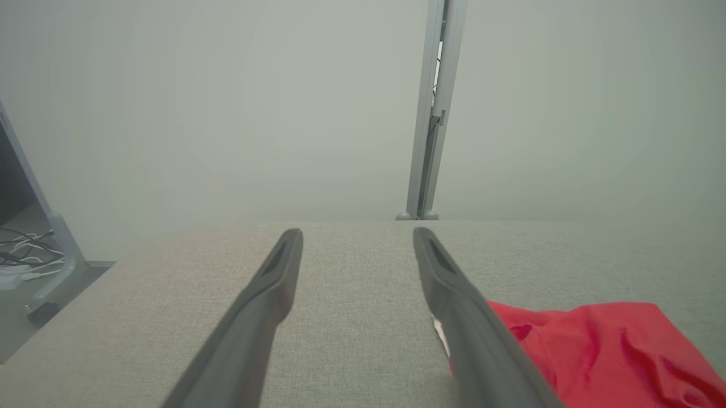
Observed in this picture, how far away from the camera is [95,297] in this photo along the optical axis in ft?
0.959

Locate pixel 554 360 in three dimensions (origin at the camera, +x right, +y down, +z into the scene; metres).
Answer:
(0.134, 0.100, 0.188)

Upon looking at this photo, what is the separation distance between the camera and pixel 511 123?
2.172 ft

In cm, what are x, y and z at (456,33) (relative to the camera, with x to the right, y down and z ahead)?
(19.9, -39.4, 58.2)

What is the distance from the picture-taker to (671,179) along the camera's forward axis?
28.22 inches

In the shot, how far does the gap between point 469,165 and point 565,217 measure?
339mm

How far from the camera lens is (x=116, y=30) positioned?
0.559 metres

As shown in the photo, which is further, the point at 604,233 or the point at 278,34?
the point at 278,34

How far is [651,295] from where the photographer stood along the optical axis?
0.295 m

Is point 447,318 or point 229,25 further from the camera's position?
point 229,25

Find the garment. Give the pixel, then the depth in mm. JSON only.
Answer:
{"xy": [600, 351], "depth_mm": 189}

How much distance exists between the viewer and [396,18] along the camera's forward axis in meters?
0.561

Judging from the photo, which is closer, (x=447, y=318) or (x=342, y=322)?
(x=447, y=318)

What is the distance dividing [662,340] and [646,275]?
0.201 m

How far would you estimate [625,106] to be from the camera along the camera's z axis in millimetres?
637

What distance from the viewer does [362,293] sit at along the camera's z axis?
0.963 feet

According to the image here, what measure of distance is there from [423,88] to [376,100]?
0.359 ft

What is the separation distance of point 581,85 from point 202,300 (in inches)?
33.36
